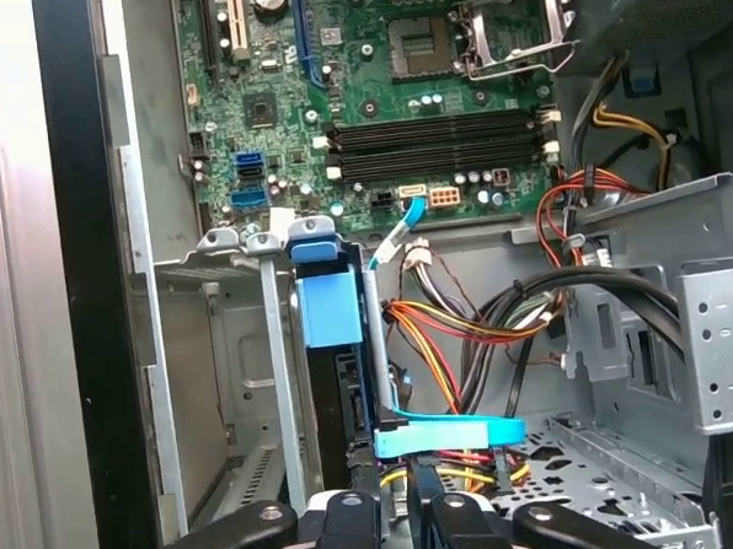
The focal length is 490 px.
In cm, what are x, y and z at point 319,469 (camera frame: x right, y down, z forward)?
(-1.8, 7.5, 18.3)

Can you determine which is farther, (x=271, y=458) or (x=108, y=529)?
(x=271, y=458)

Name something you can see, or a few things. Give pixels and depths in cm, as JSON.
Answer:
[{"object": "upright disk", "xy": [335, 306], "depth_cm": 17.9}]

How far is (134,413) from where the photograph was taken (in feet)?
0.513

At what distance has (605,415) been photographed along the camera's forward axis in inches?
12.42

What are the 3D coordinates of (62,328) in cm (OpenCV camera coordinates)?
(-20.5, 3.6, 32.2)

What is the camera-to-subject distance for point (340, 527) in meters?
0.099

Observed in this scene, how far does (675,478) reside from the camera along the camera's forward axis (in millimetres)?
235

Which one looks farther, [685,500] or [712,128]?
[712,128]

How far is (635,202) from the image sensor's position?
0.249 meters

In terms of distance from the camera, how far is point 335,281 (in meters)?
0.179

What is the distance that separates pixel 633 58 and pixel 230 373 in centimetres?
34.5

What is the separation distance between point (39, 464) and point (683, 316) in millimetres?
381

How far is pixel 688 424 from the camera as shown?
0.775 ft

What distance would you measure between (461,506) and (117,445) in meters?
0.113

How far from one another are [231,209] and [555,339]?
23.7cm

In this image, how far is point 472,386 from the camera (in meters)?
0.270

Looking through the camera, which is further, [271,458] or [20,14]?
[20,14]
